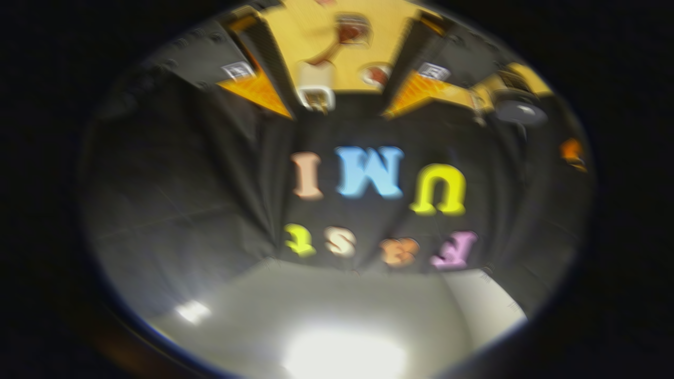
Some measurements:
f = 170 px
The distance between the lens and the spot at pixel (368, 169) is 0.962 m.
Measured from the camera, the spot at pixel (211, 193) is 0.717 m away.
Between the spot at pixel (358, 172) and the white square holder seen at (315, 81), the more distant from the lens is the spot at pixel (358, 172).
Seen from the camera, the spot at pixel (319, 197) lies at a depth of 1.072 m.
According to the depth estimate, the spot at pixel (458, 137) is 0.786 m from the camera.
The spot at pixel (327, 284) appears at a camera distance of 2.281 m.
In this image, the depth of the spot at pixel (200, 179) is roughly 0.642 m.
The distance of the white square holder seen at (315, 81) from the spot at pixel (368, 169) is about 0.633 m.
